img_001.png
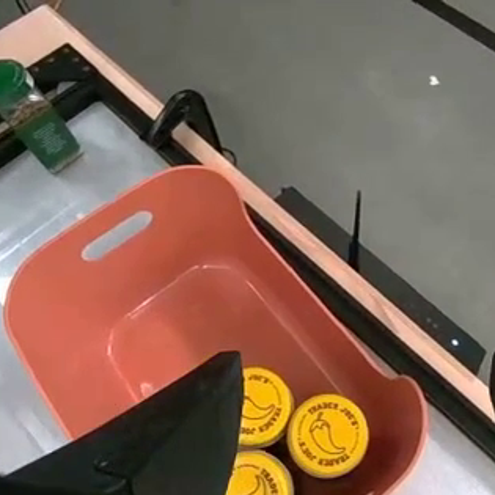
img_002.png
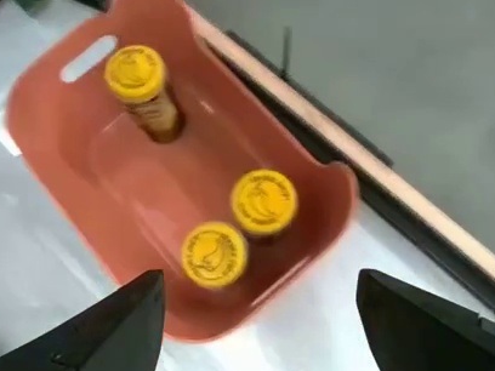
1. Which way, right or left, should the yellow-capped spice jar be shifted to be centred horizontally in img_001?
Left.
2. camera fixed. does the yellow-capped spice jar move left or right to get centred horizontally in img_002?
Right.
